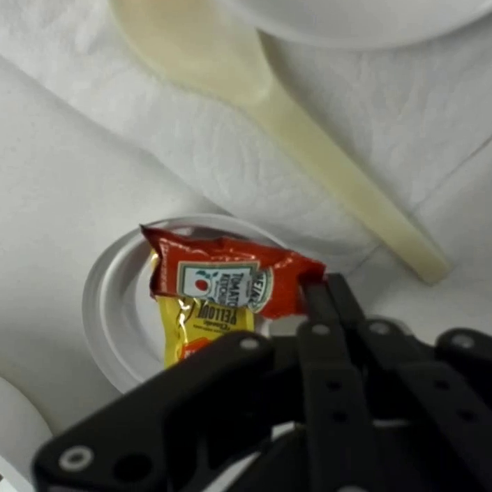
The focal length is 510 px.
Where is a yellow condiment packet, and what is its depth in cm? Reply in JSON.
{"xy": [201, 325], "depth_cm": 16.8}
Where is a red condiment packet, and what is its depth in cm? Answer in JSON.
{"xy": [228, 275], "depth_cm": 16.2}
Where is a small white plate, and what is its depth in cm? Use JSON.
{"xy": [100, 303], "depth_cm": 20.0}
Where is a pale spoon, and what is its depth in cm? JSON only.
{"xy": [297, 122], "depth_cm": 15.8}
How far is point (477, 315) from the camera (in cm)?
18.7
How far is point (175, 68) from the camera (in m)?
0.155
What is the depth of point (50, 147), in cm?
18.2
